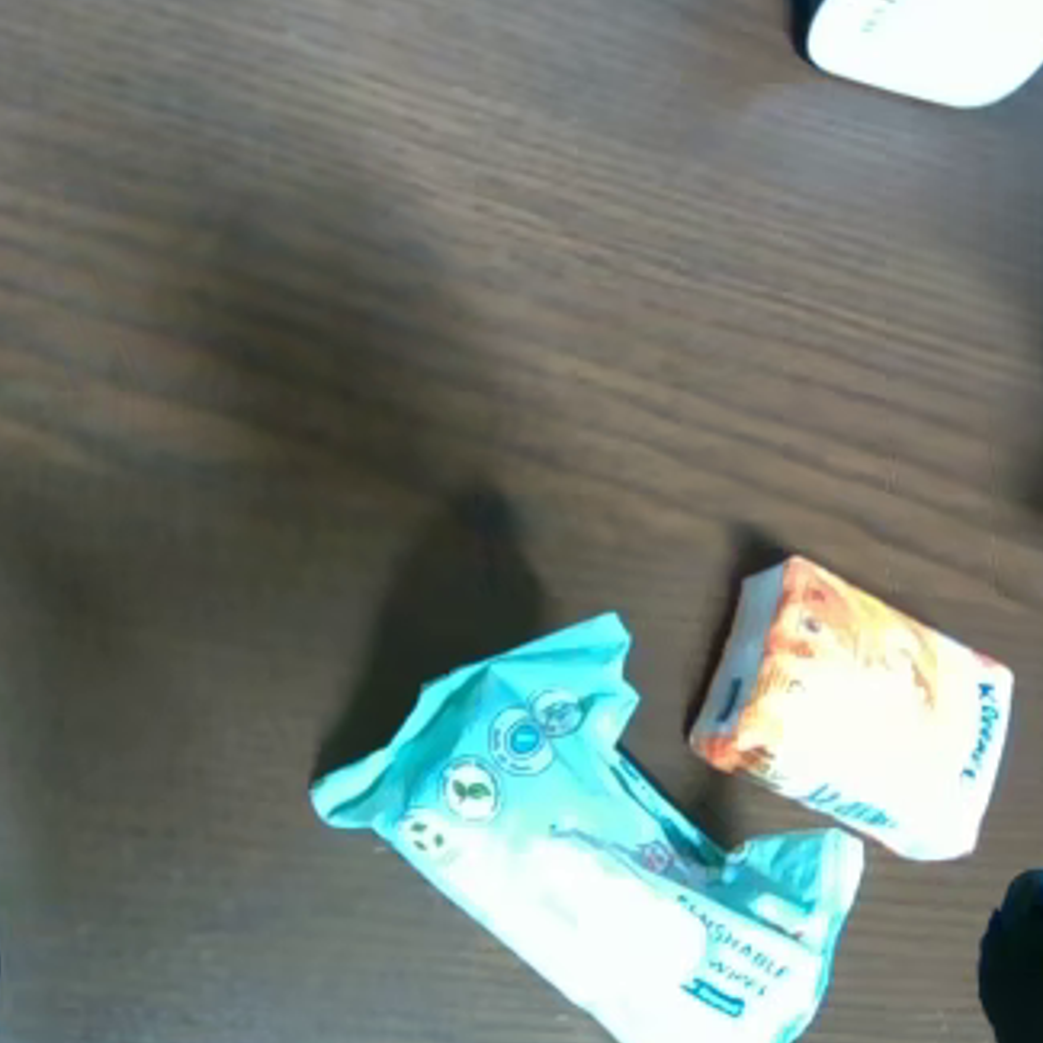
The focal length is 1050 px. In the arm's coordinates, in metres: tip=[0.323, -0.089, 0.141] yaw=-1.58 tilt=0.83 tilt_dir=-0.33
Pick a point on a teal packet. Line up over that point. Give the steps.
Teal packet: pixel (678, 932)
Spot straight below the gripper: (255, 916)
Gap right in the image ≈ 0.079 m
Gap up in the image ≈ -0.002 m
Image right, in the arm's axes = (cos(yaw), sin(yaw)) = (cos(-1.58), sin(-1.58)) = (-0.009, -1.000)
Image up, in the arm's axes = (-sin(yaw), cos(yaw)) = (1.000, -0.009)
Move = gap right × image right + gap up × image up = 0.079 × (-0.009, -1.000) + (-0.002) × (1.000, -0.009) = (-0.003, -0.079) m
Target = tip + move = (0.323, -0.089) + (-0.003, -0.079) = (0.320, -0.168) m
Length of the move = √((-0.003)² + (-0.079)²) = 0.079 m
Lined up already (within 0.02 m)? 0.079 ≥ 0.02, so no
